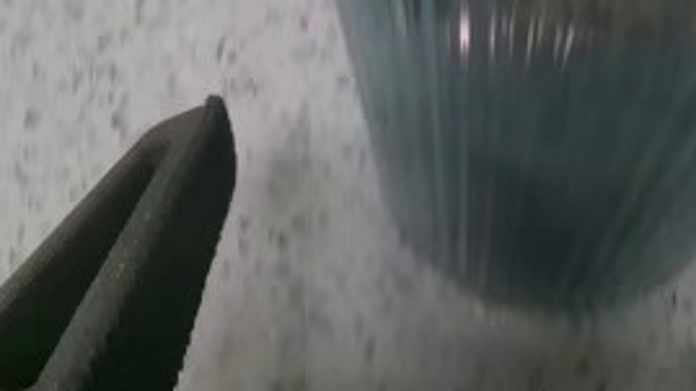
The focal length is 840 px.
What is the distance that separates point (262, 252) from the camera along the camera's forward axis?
0.544 ft

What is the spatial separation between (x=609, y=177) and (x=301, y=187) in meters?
0.082

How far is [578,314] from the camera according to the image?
6.04 inches

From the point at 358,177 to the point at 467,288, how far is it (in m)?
0.033

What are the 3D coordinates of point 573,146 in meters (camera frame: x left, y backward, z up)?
(-0.026, -0.095, 0.006)

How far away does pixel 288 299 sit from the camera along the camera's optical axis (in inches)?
6.32

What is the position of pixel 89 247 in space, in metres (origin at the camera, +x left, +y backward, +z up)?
(0.028, -0.098, -0.006)

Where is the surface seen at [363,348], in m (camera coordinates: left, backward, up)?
(-0.003, -0.155, -0.028)

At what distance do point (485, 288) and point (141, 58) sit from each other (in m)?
0.093

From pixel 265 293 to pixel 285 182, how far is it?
0.024 metres

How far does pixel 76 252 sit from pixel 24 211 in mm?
84

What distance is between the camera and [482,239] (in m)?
0.132

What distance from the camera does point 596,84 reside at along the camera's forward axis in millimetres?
83

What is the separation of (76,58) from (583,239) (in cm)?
12.3

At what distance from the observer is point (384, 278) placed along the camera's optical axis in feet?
0.527

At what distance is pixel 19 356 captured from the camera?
0.286 ft

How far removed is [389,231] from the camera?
0.165 m

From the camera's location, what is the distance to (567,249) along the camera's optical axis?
0.412ft
